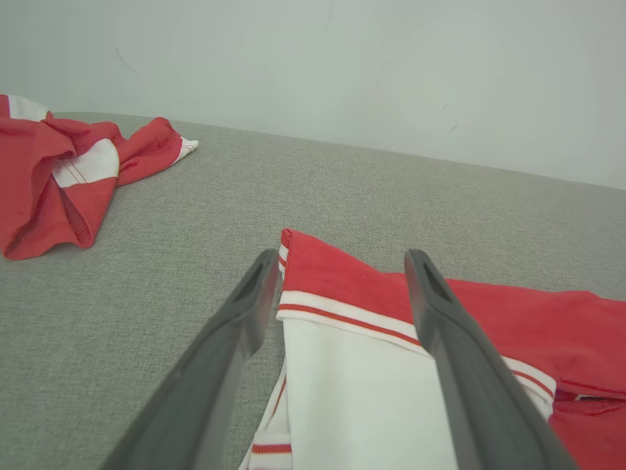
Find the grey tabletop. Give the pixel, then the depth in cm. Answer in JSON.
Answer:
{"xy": [378, 196], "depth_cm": 31.5}

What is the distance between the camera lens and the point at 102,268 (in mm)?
215

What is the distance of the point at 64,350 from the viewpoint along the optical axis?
177 mm

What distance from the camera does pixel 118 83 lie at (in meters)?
0.518

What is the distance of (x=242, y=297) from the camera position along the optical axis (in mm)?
90

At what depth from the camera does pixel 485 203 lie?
13.40 inches

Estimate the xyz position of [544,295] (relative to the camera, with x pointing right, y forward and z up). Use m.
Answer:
(0.179, 0.233, -0.047)

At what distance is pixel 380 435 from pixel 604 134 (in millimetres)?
747

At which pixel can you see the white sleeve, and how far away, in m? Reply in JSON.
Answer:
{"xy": [358, 397], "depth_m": 0.163}

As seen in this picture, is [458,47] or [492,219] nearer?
[492,219]

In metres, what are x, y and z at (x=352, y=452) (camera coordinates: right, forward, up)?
(0.018, 0.149, -0.102)

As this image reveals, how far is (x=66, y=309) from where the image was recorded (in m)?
0.192

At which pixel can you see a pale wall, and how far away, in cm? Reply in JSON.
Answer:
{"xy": [378, 64], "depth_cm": 49.9}

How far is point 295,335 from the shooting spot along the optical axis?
175mm

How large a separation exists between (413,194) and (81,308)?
0.288 meters

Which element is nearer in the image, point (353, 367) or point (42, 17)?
point (353, 367)

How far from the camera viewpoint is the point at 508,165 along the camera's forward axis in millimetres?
614

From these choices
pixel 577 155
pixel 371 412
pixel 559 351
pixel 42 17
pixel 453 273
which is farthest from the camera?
pixel 577 155

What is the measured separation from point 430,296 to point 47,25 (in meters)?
0.656

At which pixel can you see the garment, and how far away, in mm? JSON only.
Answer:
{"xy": [573, 333], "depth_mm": 205}

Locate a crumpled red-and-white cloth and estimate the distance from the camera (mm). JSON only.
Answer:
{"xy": [5, 170], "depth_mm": 227}

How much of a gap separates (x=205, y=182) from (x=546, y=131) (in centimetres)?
62.8
